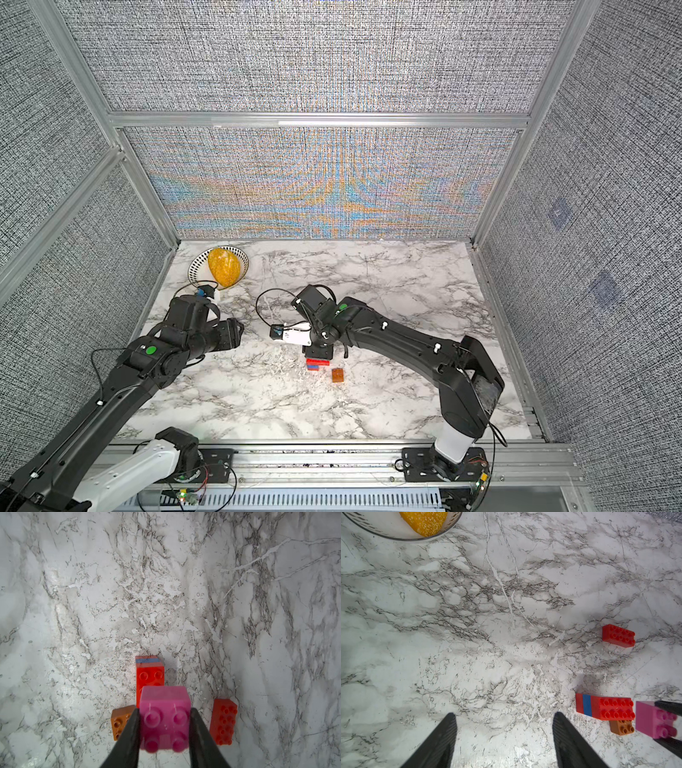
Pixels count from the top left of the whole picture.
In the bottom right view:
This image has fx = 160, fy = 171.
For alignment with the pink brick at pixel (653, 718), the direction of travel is right.
